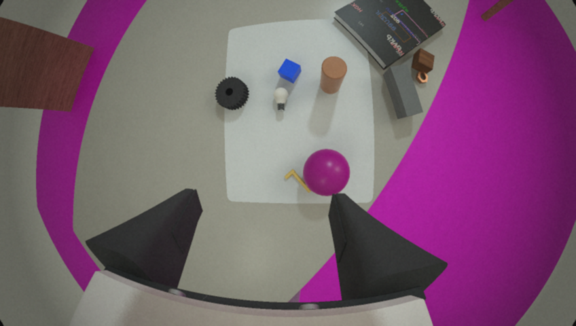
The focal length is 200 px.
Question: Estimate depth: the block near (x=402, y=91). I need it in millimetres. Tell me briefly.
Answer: Estimated at 255mm.

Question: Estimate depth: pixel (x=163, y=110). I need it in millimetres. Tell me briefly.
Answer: Estimated at 346mm.

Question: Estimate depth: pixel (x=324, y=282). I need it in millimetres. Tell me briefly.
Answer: Estimated at 1214mm.

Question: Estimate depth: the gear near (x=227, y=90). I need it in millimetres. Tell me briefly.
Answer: Estimated at 305mm.

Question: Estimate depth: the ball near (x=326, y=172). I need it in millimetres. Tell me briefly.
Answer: Estimated at 250mm.

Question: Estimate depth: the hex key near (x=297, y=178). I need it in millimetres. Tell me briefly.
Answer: Estimated at 316mm.

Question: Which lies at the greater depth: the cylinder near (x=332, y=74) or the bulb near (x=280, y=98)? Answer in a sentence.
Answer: The bulb is deeper.

